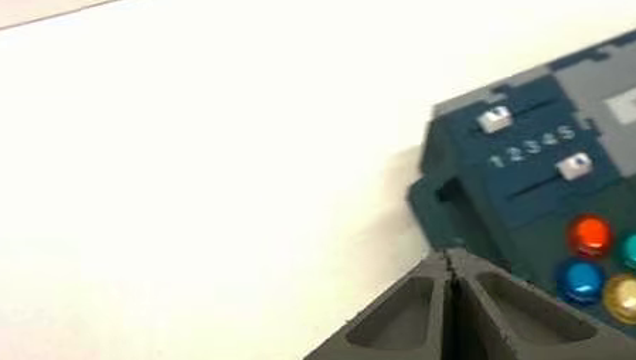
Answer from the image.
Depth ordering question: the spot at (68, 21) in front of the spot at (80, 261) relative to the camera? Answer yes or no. No.
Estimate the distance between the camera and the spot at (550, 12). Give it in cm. About 58.6 centimetres.
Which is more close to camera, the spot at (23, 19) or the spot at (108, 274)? the spot at (108, 274)
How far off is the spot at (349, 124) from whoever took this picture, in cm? 54.0 centimetres.
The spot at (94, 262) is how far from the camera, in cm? Depth: 49.8 centimetres.
